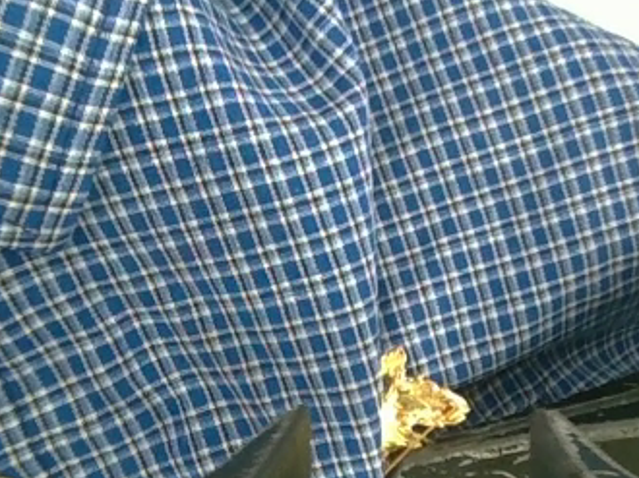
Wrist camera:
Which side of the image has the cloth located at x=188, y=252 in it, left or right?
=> left
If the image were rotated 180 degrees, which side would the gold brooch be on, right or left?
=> left
